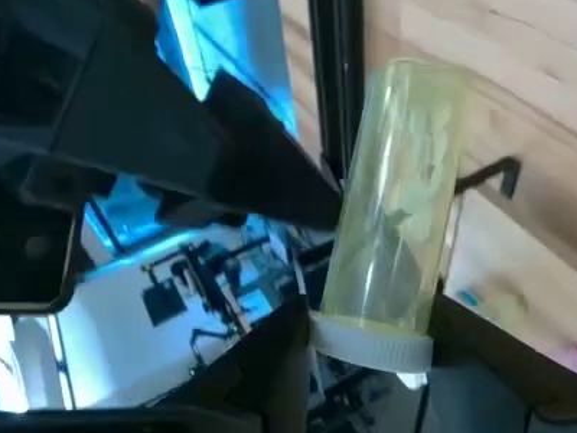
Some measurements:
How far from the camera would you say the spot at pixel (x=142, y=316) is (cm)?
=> The camera is 422.9 cm from the spot at pixel (x=142, y=316).
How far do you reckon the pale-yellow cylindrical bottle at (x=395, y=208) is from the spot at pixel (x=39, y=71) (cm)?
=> About 8.3 cm.
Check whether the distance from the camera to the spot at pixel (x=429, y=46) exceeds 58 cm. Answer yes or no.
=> No
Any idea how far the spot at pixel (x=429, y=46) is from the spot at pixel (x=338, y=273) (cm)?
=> approx 32.4 cm
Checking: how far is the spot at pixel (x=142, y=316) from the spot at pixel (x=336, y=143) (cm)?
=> 401.0 cm
